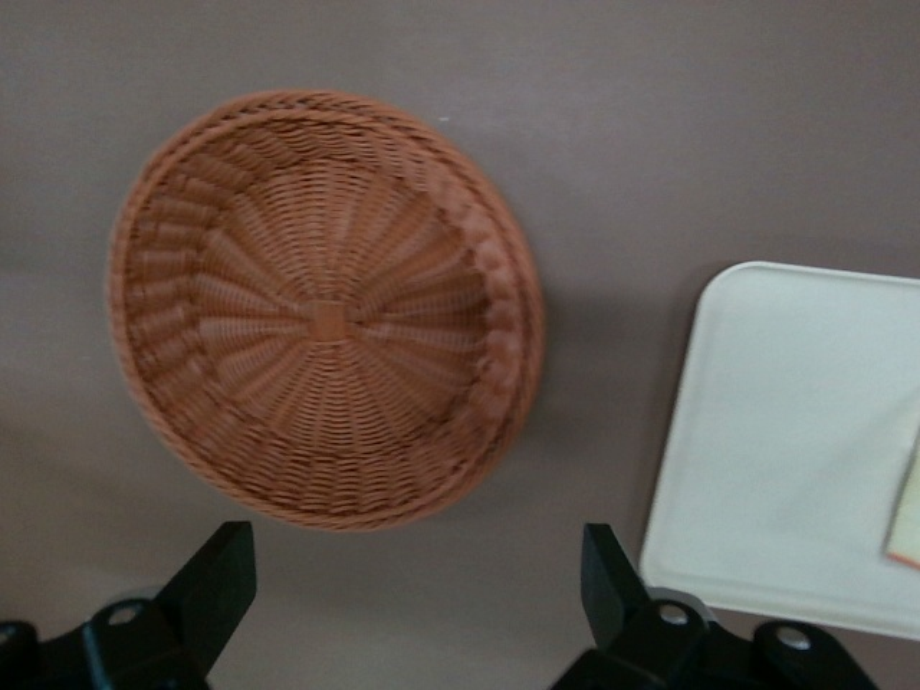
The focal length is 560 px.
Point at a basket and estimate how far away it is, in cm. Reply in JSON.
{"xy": [327, 305], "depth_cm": 39.8}
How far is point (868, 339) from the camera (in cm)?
37.2
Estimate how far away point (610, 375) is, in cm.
40.2
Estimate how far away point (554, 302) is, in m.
0.392
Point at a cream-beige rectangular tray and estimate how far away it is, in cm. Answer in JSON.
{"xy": [797, 423], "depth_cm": 39.3}
